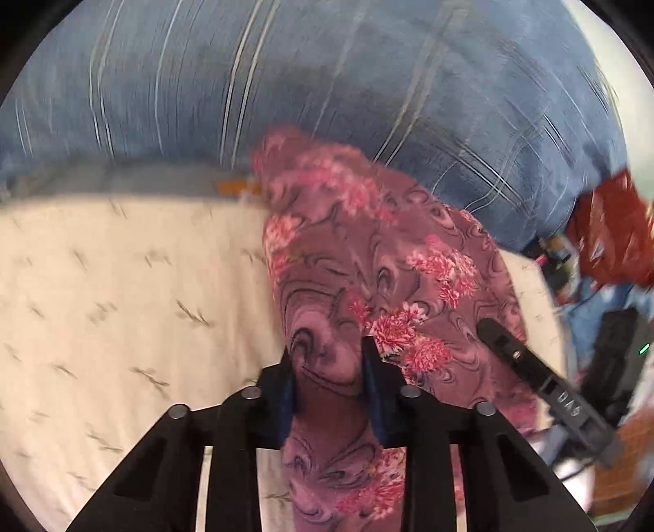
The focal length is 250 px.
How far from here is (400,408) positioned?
7.0 centimetres

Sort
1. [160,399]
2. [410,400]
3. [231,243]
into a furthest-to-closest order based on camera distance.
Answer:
[231,243] > [160,399] > [410,400]

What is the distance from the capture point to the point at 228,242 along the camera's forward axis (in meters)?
0.143

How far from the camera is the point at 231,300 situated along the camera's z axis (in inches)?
5.09

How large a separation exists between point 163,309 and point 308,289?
0.081 metres

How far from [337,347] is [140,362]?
0.101 meters

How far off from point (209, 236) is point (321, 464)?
13.5 centimetres

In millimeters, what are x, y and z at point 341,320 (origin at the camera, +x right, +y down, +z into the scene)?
(5, 17, 101)

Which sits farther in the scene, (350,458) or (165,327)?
(165,327)

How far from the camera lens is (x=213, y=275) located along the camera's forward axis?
131 mm

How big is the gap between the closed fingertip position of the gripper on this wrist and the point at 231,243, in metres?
0.082

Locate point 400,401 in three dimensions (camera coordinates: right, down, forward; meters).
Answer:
(0.023, 0.039, 0.071)

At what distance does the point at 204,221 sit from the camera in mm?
144

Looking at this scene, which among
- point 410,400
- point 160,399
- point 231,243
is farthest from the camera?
point 231,243

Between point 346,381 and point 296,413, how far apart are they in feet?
0.076

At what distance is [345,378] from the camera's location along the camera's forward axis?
9.1 centimetres

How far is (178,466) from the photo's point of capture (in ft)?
0.137

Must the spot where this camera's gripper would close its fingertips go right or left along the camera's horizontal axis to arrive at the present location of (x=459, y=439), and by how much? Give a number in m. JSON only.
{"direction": "right", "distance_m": 0.042}

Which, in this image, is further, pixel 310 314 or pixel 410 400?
pixel 310 314

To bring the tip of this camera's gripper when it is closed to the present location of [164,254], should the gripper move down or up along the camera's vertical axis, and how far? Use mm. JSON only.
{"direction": "up", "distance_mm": 49}

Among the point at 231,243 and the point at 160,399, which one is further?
the point at 231,243

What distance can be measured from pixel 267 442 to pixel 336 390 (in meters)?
0.036

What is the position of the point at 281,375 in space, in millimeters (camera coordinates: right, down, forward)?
(-18, 36, 89)

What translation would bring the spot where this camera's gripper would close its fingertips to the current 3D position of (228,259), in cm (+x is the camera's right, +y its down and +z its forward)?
(-5.8, -4.6, 0.8)

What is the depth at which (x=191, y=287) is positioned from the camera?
12.4cm

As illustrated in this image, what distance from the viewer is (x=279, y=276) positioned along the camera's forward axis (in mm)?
112
